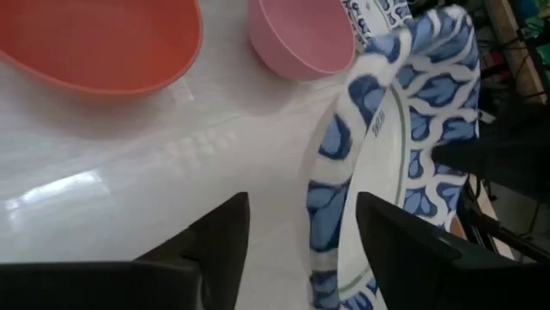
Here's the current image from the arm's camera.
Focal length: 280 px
> To bring the orange bowl at x=98, y=46 to the pink bowl at x=301, y=30, should the robot move it toward the left or the right side of the image?
right
> What depth direction, closer to the camera or farther from it, takes the orange bowl at x=98, y=46 to the pink bowl at x=301, y=30?
farther
> Which vertical image direction should the gripper follow to line up with the orange bowl at x=98, y=46?
up
> In the camera frame, which vertical direction should the end effector take to avoid the pink bowl at x=301, y=30: down or up?
down
